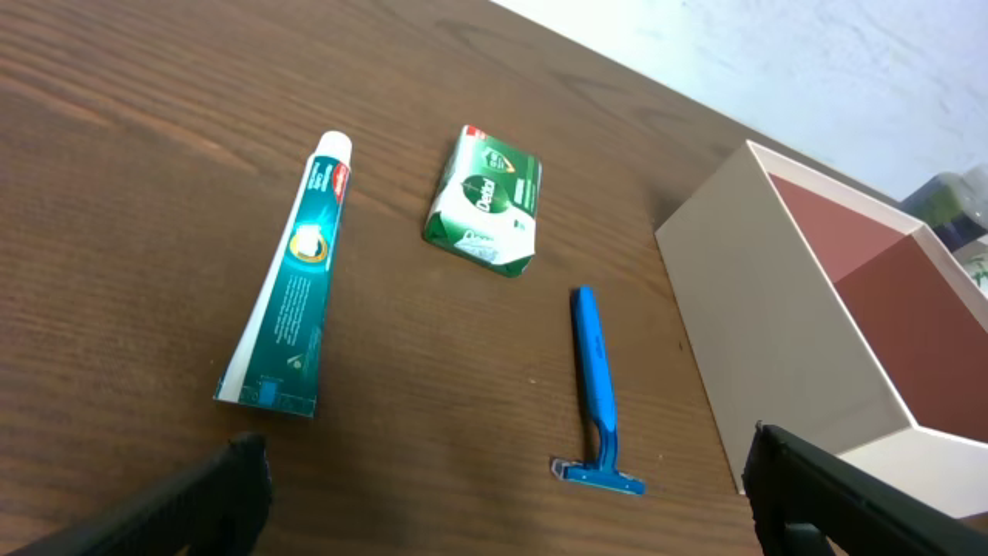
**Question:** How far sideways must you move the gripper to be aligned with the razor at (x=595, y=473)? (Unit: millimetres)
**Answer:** right: 42 mm

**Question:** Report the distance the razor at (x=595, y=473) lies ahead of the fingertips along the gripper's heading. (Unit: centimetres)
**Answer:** around 8.6 cm

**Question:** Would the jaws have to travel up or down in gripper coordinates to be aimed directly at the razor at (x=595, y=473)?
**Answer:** down

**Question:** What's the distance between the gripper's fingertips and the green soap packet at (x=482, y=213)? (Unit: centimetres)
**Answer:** around 17.8 cm

